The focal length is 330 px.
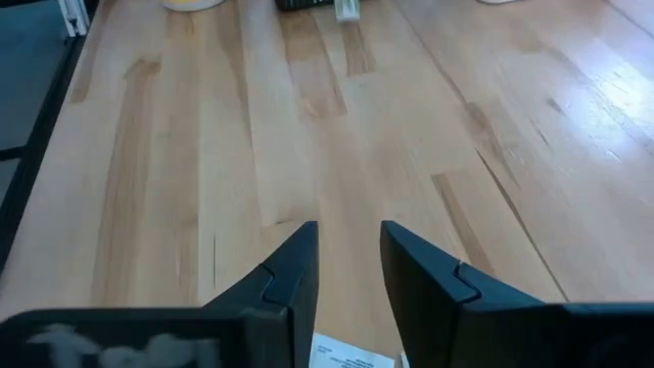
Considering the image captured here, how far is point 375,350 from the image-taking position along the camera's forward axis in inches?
7.43

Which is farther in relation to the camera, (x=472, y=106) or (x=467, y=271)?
(x=472, y=106)

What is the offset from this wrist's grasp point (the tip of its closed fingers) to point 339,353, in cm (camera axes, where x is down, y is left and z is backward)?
(7.9, 0.3, -8.0)

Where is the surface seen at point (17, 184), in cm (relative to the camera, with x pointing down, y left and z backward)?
(0.2, 25.8, -27.5)

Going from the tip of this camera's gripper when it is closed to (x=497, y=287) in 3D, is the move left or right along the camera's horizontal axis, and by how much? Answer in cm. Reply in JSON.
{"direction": "right", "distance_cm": 2.2}

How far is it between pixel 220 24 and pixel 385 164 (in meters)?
0.277

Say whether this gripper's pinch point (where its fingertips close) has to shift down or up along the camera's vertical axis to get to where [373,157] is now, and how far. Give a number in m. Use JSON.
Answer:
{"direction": "up", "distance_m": 0.038}

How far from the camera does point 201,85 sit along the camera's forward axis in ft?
1.087

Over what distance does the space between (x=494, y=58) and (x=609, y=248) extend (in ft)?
0.647

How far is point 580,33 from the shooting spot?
33.2cm

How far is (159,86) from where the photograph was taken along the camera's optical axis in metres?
0.335

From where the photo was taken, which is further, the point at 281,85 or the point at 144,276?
the point at 281,85

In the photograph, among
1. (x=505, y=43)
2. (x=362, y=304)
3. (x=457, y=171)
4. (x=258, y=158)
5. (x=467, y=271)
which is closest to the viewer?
(x=467, y=271)

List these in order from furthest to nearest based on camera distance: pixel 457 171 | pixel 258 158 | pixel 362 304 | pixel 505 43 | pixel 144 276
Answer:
1. pixel 505 43
2. pixel 258 158
3. pixel 457 171
4. pixel 144 276
5. pixel 362 304

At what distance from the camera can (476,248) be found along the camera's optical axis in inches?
8.55

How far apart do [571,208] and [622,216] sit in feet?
0.102

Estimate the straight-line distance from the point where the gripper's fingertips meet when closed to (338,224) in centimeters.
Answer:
12.6

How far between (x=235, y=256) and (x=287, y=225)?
41 mm

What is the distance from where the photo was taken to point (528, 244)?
216mm

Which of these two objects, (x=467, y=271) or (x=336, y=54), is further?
(x=336, y=54)

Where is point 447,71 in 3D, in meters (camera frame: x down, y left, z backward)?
(-0.106, -0.115, -0.315)

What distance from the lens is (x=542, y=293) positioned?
0.652 feet

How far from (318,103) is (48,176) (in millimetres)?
239

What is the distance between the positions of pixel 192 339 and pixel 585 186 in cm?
28.4

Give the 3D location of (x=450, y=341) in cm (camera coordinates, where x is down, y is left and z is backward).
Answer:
(3.0, -2.3, -6.2)

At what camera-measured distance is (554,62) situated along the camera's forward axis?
0.311 meters

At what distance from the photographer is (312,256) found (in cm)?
8.1
